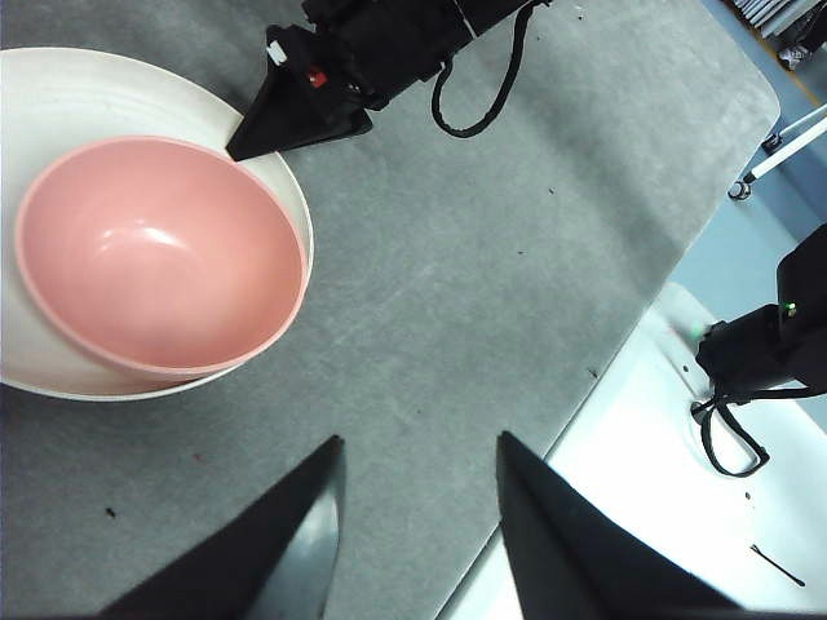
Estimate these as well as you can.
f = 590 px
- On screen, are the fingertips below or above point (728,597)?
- above
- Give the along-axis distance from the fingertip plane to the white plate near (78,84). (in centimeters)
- 22 cm
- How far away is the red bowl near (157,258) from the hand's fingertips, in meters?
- 0.25 m
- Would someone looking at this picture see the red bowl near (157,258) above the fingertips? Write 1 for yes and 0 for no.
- 1
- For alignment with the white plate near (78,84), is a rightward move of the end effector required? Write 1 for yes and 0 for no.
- 0
